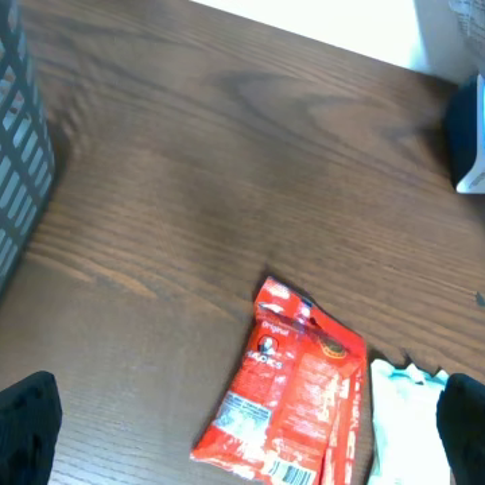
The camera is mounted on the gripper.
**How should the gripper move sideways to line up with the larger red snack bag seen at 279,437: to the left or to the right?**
right

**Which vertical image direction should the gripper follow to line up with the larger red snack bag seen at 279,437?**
down

